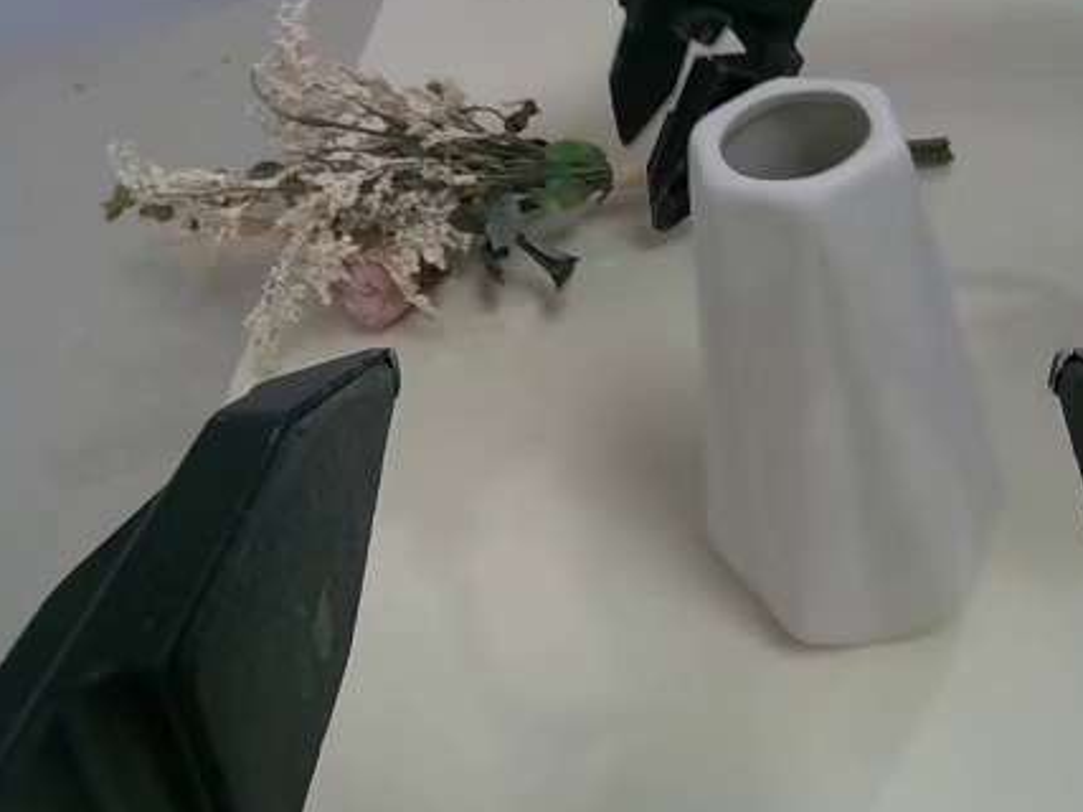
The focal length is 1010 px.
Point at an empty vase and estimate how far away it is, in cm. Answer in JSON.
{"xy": [830, 386], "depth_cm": 23.2}
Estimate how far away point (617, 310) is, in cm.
38.0
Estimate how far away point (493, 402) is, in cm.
36.3
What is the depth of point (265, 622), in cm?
6.8
